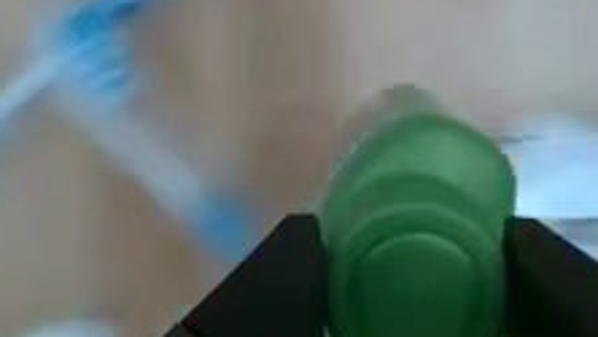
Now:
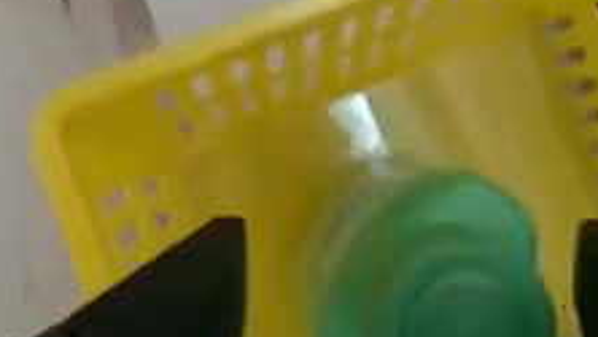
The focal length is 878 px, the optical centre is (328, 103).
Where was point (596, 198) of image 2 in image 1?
out of view
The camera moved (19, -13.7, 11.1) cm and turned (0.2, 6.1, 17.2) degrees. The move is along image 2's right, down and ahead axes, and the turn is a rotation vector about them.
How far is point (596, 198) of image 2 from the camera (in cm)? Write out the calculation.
In image 1: out of view, so can't triangulate
Depth ≈ 19.7 cm
